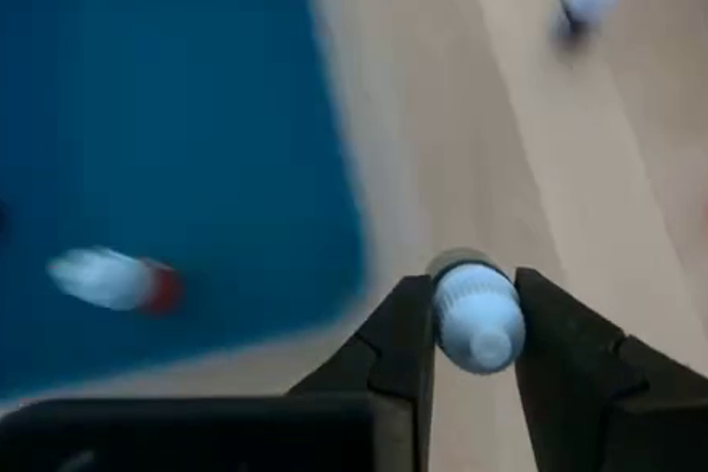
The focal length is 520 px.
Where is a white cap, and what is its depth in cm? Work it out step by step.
Pixel: (105, 277)
Edge pixels: (91, 303), (109, 250)
Size in the image = √((109 - 91)² + (303 - 250)²) = 56 px
True size ≈ 1.9 cm
Distance from the camera = focal length × true size / size in the image = 520 × 1.9 / 56 = 17.6 cm
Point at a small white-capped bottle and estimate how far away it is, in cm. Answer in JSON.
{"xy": [480, 324], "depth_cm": 8.4}
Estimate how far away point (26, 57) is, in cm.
25.9
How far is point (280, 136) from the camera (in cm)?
24.3
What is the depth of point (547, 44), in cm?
25.9
